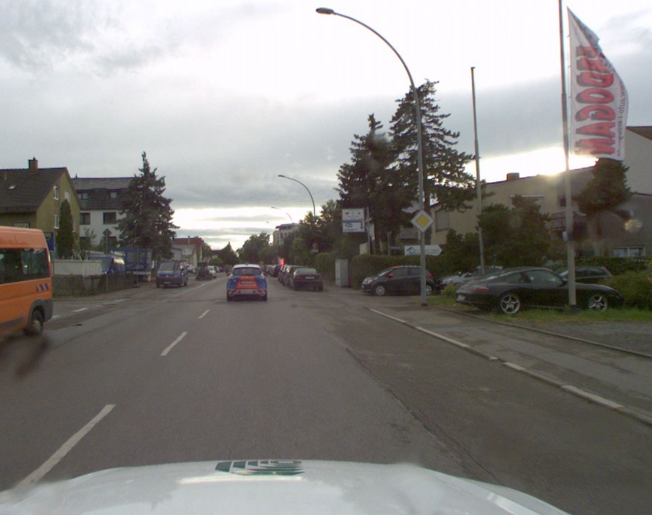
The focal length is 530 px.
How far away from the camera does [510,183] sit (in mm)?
36222

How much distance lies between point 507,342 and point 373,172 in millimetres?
24682

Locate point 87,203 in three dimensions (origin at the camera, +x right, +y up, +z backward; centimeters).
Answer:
(-2795, 617, -5801)

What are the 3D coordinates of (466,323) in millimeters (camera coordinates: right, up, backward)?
(3294, -1615, -13547)

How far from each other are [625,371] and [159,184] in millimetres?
47913

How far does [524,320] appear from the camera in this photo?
13549mm

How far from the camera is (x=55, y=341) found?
10.6m

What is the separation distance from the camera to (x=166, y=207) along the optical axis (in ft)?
171

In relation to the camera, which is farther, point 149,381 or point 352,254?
point 352,254

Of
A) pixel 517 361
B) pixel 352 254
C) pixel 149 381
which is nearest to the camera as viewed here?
pixel 149 381

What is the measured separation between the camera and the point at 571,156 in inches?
564

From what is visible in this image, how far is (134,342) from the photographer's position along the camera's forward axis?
33.7 feet

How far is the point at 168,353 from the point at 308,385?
3195 millimetres

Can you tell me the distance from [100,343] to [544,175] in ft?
107

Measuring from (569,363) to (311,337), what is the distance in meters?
4.64

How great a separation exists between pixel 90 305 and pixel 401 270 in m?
15.5

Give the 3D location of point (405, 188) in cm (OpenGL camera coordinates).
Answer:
(432, 391, -3171)

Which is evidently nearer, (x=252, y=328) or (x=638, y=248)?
(x=252, y=328)

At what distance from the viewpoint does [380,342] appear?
34.3 feet

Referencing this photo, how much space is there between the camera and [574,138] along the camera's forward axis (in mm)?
14349

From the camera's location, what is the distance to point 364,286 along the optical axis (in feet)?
88.3

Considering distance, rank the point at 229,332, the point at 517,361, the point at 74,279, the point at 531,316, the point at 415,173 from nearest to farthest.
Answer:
the point at 517,361 < the point at 229,332 < the point at 531,316 < the point at 74,279 < the point at 415,173
